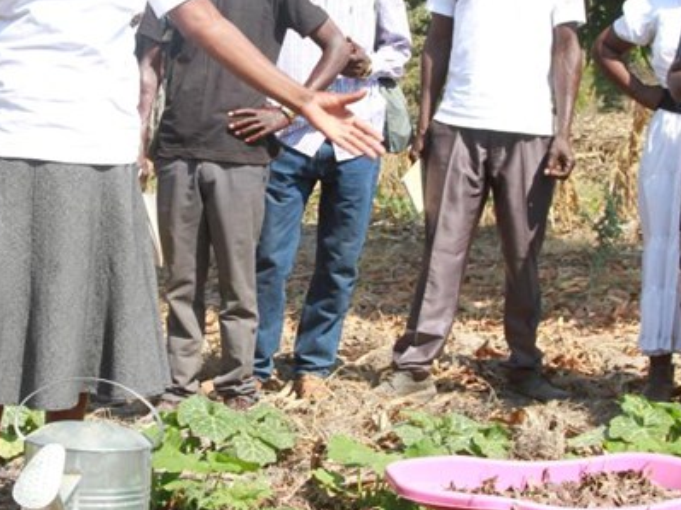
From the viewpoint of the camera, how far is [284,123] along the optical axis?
567cm

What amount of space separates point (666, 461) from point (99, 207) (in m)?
1.65

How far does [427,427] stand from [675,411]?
77 cm

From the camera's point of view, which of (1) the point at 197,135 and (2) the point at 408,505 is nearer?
(2) the point at 408,505

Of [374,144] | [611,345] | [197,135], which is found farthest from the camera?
[611,345]

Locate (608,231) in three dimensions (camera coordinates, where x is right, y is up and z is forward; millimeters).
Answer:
(1635, 149, 9439)

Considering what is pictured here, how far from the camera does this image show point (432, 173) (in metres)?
6.10

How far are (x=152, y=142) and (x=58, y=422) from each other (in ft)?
7.19

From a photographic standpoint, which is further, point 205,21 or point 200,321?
point 200,321

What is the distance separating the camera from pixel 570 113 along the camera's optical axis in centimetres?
599

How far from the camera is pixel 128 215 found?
156 inches

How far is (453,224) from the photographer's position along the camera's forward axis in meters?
6.05

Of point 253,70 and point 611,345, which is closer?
point 253,70

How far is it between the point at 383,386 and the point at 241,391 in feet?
2.00

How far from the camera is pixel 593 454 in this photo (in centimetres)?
466

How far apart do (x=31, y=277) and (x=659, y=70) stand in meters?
3.22

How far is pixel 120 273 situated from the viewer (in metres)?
3.95

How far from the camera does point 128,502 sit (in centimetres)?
368

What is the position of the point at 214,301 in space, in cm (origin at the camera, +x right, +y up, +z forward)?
(-77, -28, 929)

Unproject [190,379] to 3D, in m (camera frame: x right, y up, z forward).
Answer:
(-0.57, -0.47, 5.80)

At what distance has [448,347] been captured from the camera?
7.48 metres

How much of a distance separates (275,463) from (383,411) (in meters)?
0.69

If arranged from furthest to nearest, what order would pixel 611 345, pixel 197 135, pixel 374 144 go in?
pixel 611 345 → pixel 197 135 → pixel 374 144
